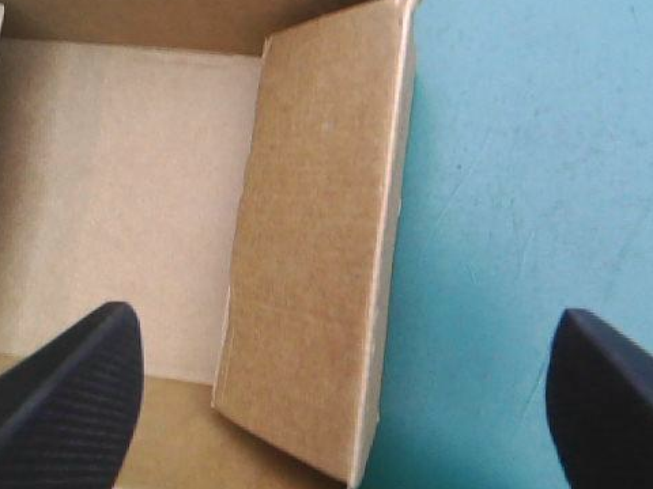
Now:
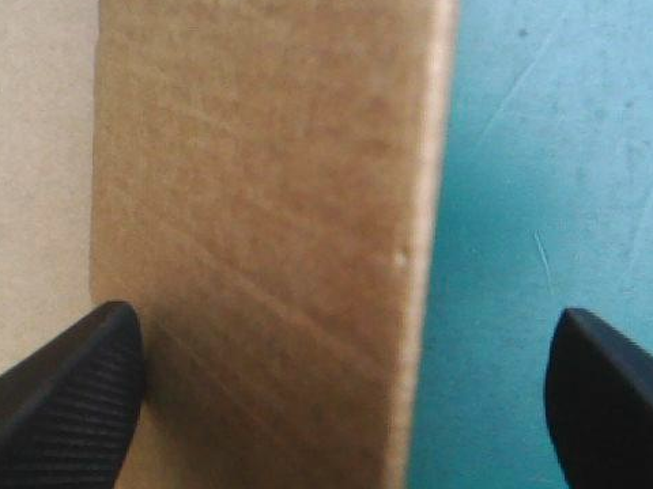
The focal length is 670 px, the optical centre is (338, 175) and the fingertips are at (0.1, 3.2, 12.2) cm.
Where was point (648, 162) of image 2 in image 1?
[523, 229]
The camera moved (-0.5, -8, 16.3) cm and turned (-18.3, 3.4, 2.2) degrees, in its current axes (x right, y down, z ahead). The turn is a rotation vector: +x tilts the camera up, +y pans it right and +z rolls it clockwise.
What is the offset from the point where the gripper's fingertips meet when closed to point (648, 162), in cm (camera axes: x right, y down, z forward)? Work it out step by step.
Same point in image 1: (523, 229)
Lens distortion: small
Corrected for the turn = (523, 229) rotated by (18.3, -3.4, -2.2) degrees = (483, 6)
Disparity in x = 483 − 648 = -165 px
Pixels from centre = 483 − 338 = 145 px
Depth = (focal length × move right − pixels from centre × move ahead) / disparity = (670 × (-0.5) − 145 × 16.3) / (-165) = (-335 − 2363.5) / (-165) = -2698.5 / (-165) = 16.4 cm
Right of the camera = (x − centre x) × depth / focal length = (648 − 338) × 16.4 / 670 = 7.6 cm
Down from the camera = (y − centre y) × depth / focal length = (162 − 175) × 16.4 / 670 = -0.3 cm
Offset = (right, down, depth) − fingertips = (7.6, -0.3, 16.4) − (0.1, 3.2, 12.2) = (7.5, -3.5, 4.2) cm
Between the fingers? no
